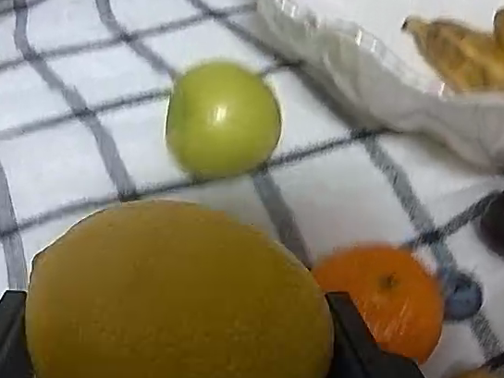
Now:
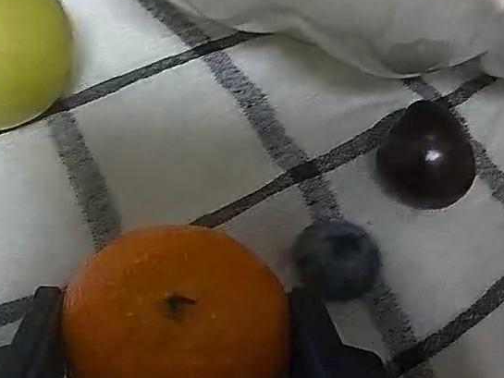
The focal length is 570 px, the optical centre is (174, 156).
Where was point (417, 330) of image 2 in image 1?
[502, 343]
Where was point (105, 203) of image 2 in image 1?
[297, 239]
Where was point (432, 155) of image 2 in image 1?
out of view
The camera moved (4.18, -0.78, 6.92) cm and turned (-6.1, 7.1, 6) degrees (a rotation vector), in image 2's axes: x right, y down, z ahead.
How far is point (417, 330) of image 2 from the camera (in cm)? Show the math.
Match in image 1: (502, 343)
Lens distortion: too large to triangulate
Estimated depth ≈ 12.8 cm
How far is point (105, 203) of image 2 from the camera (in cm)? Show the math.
Match in image 1: (297, 239)
Lens distortion: small
Corrected for the turn = (297, 239) rotated by (6.1, -7.1, -6) degrees = (229, 168)
Disparity in x = 229 - 105 = 124 px
Pixels from centre = 229 - 174 = 55 px
Depth = (focal length * move right - pixels from centre * move ahead) / disparity = (570 * 4.18 - 55 * 6.92) / 124 = (2382.6 - 380.6) / 124 = 2002 / 124 = 16.1 cm
